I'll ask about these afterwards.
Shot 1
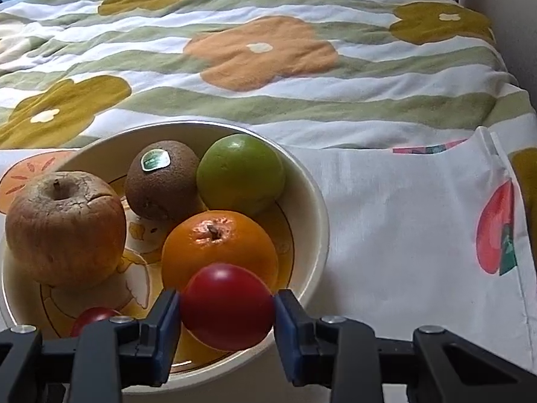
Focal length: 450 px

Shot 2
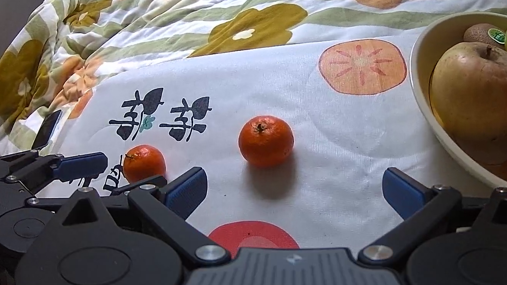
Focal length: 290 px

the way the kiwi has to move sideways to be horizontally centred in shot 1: right.
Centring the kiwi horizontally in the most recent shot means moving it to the left.
